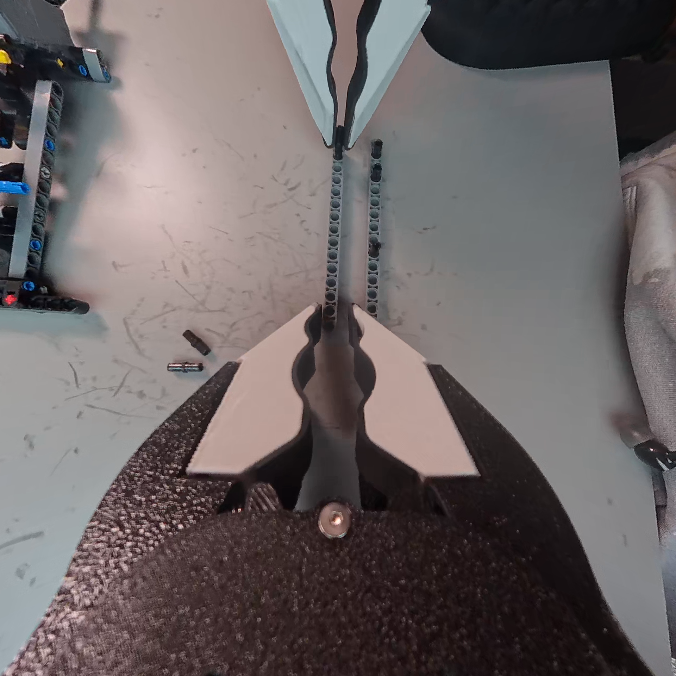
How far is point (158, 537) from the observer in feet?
0.173

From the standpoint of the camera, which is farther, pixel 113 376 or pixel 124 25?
pixel 124 25

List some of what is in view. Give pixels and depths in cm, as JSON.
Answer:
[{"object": "grey beam", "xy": [333, 234], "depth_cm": 16.3}]

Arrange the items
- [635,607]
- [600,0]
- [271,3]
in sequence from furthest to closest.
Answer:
[600,0] → [635,607] → [271,3]

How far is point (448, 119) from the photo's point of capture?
0.188 meters

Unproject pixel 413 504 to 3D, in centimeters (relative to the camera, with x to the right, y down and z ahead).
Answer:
(1.5, 3.4, 5.8)

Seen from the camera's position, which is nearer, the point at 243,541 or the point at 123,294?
the point at 243,541

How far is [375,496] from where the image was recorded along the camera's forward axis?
14.0cm

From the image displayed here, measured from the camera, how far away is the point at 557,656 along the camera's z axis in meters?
0.038

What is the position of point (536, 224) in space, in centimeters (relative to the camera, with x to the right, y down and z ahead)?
(12.2, -7.0, 17.4)

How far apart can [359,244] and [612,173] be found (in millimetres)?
173

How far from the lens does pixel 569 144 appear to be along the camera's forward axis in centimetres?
18.7

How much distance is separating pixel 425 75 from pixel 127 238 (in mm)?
220

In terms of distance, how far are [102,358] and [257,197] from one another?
12.3 cm

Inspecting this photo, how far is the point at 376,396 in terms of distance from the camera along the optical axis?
8.3 centimetres

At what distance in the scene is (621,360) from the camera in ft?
0.521

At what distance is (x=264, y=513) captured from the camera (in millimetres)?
52

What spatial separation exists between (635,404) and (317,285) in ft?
0.610
